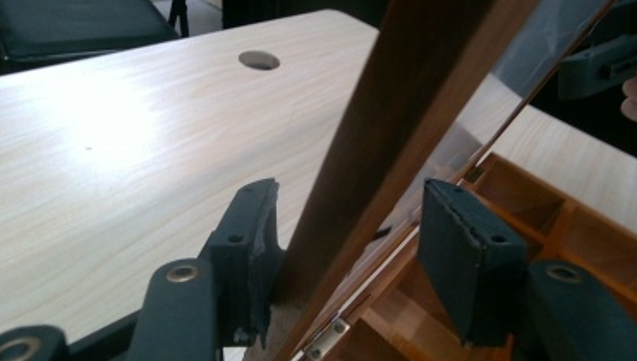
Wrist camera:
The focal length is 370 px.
The scene depth at the tabletop near [95, 119] is 12.4 in.
The scene depth at the spot at pixel [127, 172] is 11.0 in.
The scene depth at the spot at pixel [169, 112] is 13.5 in.
The scene depth at the spot at pixel [208, 231] is 10.0 in.
The scene depth at the spot at pixel [297, 153] is 13.2 in.
The scene depth at the spot at pixel [579, 342] is 1.9 in.
distance from the spot at pixel [169, 112] to the tabletop near [95, 119] is roughly 2.4 in
